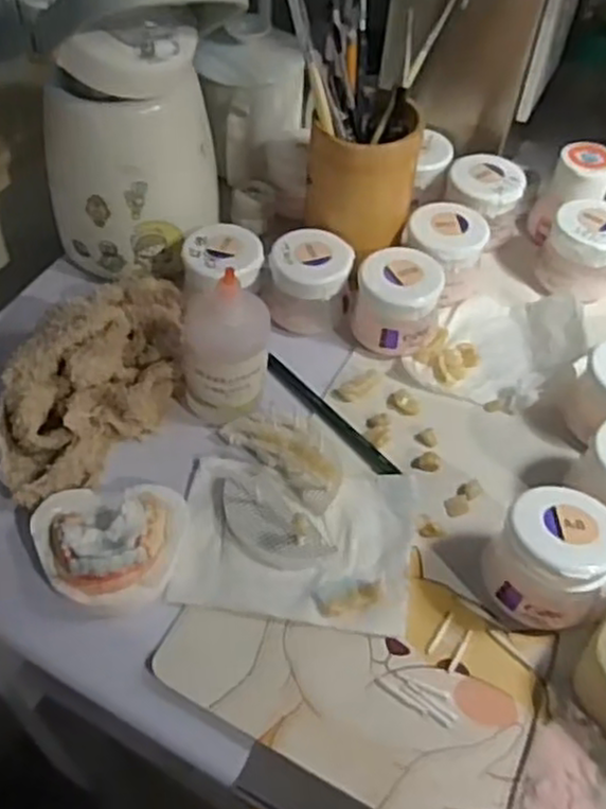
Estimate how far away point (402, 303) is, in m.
0.456
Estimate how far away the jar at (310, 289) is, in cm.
49.8
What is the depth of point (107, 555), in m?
0.382
